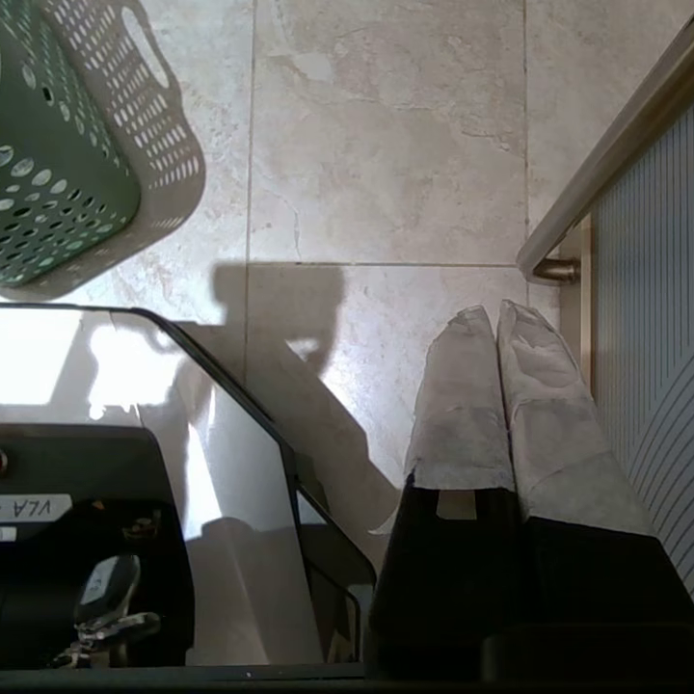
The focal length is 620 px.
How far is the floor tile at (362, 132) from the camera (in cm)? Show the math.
Actual size ≈ 32.2 cm
Opposite edges: (253, 132), (523, 132)
Size in pixels = 523 - 253 = 270 px
Depth = focal length * actual size / size in pixels = 620 * 32.2 / 270 = 73.9 cm
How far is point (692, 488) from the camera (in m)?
0.40
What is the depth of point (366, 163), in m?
0.74
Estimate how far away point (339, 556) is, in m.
0.52
